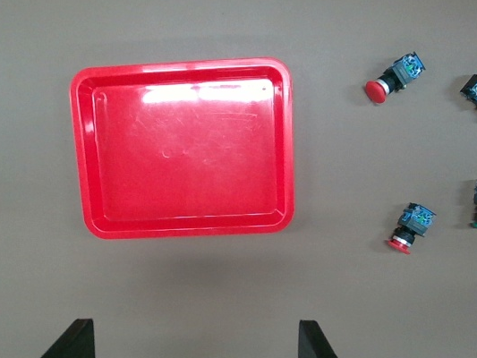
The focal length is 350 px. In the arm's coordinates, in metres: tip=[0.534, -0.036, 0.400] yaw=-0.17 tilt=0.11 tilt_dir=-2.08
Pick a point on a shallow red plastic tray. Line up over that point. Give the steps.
Shallow red plastic tray: at (183, 143)
Where the gripper would land: (221, 187)
Error right in the picture: about -0.059 m
Error up in the picture: about 0.072 m
Picture right, in the arm's axes = (cos(yaw), sin(yaw)) = (cos(-0.17), sin(-0.17)) = (0.986, -0.169)
Picture up, in the arm's axes = (-sin(yaw), cos(yaw)) = (0.169, 0.986)
Move = error right * picture right + error up * picture up = -0.059 * (0.986, -0.169) + 0.072 * (0.169, 0.986) = (-0.046, 0.081) m
New position = tip + move = (0.534, -0.036) + (-0.046, 0.081) = (0.488, 0.045) m
Distance to move = sqrt((-0.046)^2 + 0.081^2) = 0.093 m
Lined up already (within 0.02 m)? 0.093 >= 0.02, so no
